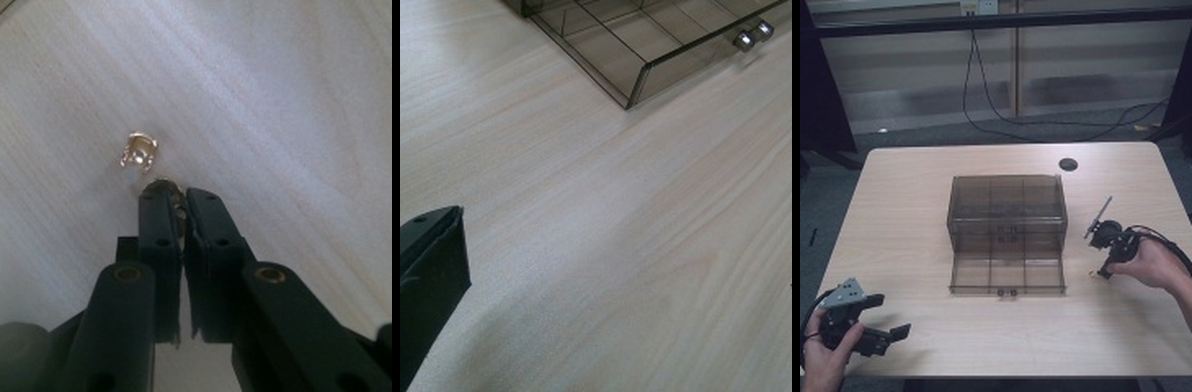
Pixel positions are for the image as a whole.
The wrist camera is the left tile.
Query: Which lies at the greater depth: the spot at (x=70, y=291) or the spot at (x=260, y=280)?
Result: The spot at (x=70, y=291).
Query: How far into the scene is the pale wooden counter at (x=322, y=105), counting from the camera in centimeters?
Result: 11.4 cm.
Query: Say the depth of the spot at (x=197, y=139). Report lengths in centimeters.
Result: 11.2 cm.
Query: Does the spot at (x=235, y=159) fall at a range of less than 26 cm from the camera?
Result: Yep.
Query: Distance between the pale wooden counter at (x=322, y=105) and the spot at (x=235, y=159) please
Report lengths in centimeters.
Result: 3.0 cm.
